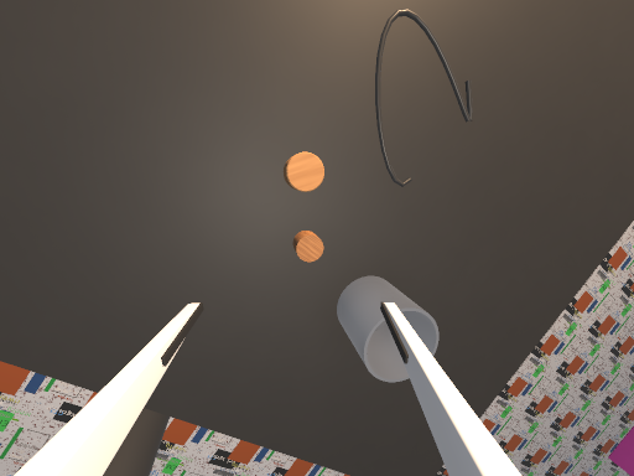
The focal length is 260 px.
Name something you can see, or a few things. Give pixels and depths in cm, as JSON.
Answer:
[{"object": "cylinder", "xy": [307, 246], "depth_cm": 25.8}, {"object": "mug", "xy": [368, 315], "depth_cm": 24.5}]

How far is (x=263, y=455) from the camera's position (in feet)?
3.816

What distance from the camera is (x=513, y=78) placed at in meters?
0.296

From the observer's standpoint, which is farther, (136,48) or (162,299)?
(162,299)

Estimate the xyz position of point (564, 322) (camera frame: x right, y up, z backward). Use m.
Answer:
(1.375, -0.472, -1.439)

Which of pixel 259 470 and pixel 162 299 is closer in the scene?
pixel 162 299

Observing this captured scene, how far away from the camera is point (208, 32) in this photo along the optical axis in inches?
8.68

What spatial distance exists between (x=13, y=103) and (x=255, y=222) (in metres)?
0.205

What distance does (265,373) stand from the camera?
307 mm

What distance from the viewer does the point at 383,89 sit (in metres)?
0.265

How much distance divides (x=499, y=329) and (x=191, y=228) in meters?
0.436

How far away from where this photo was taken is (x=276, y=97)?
0.244 meters

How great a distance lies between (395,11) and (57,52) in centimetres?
29.0

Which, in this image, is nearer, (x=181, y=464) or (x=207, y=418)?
(x=207, y=418)

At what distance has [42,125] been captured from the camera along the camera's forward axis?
209 millimetres

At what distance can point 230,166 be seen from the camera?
0.813 feet

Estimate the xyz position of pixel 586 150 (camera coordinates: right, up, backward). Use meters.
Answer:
(0.358, 0.116, -0.344)

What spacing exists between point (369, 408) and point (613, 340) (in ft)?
7.107
